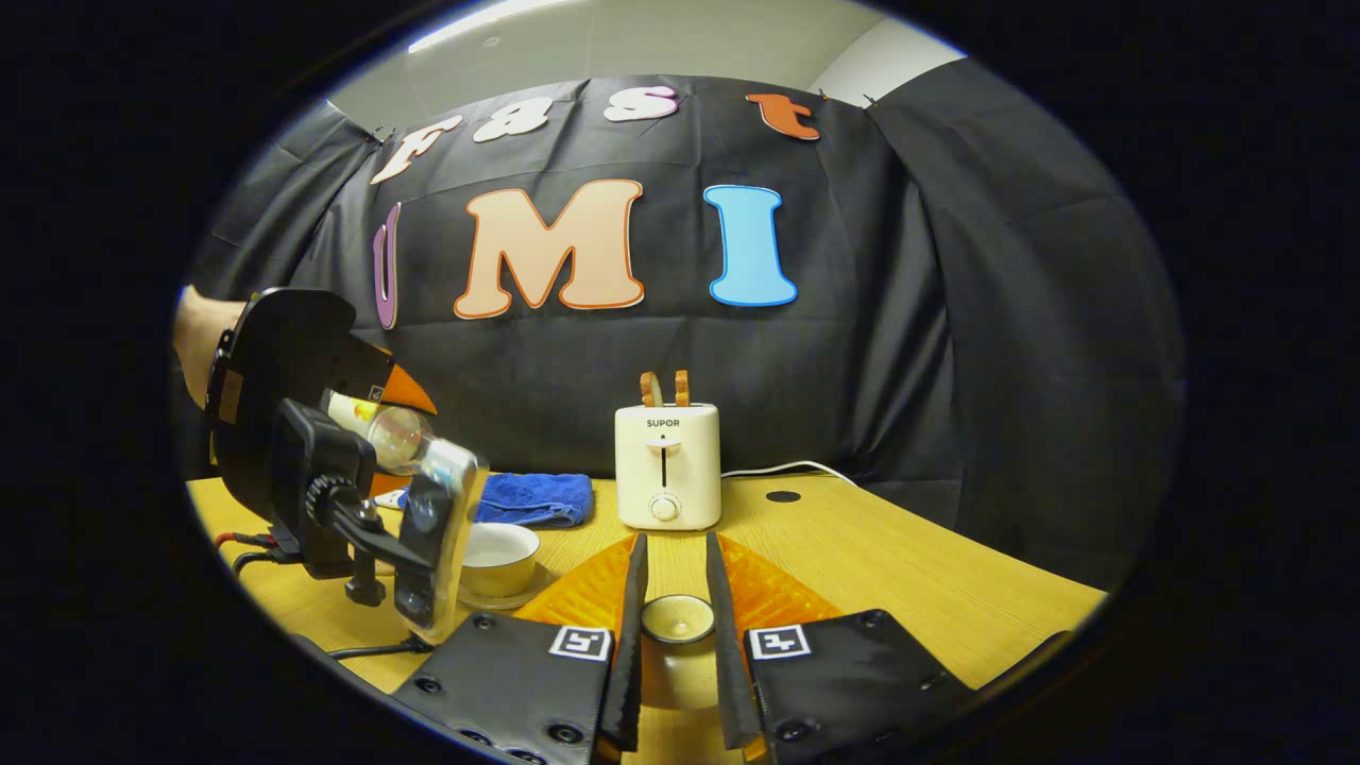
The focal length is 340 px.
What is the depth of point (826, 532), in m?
0.36
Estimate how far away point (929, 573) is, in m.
0.21
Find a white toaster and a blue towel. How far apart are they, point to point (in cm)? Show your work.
White toaster: at (667, 465), depth: about 38.7 cm
Blue towel: at (526, 500), depth: about 41.7 cm
Difference in the image plane: about 21.4 cm
Depth difference = 41.7 - 38.7 = 3.0 cm
Distance = sqrt(difference in the image plane^2 + depth difference^2) = sqrt(21.4^2 + 3.0^2) = 21.6 cm
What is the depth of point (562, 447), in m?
0.64
